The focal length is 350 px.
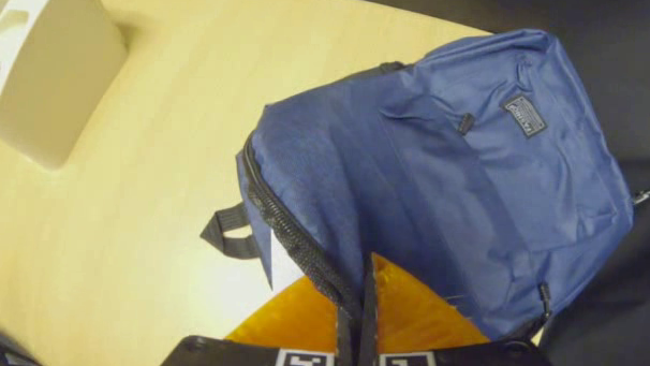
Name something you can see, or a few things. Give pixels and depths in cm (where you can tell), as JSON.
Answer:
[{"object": "bookshelf", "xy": [39, 50]}, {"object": "table", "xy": [157, 169], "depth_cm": 38.2}, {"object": "schoolbag", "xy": [446, 169]}]

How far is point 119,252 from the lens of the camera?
0.35 metres

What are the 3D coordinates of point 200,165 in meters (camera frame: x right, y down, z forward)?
(-0.141, -0.019, 0.382)

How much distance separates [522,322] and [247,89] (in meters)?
0.39

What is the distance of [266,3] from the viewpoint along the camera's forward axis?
1.498 ft

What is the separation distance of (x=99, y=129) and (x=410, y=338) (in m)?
0.46

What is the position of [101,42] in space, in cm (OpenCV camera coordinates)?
(-29.7, -19.2, 35.7)

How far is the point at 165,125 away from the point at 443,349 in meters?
0.41

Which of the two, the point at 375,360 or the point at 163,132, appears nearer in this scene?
the point at 375,360

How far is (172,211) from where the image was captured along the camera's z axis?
1.202 ft

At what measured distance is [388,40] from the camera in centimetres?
43.2

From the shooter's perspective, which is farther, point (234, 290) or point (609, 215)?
point (234, 290)

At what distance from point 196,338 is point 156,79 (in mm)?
437

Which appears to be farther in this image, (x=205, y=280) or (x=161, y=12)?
(x=161, y=12)

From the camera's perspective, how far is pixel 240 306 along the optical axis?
1.106 feet

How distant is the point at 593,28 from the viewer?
0.31 meters

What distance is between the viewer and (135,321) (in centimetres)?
32.9

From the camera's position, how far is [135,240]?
357 millimetres
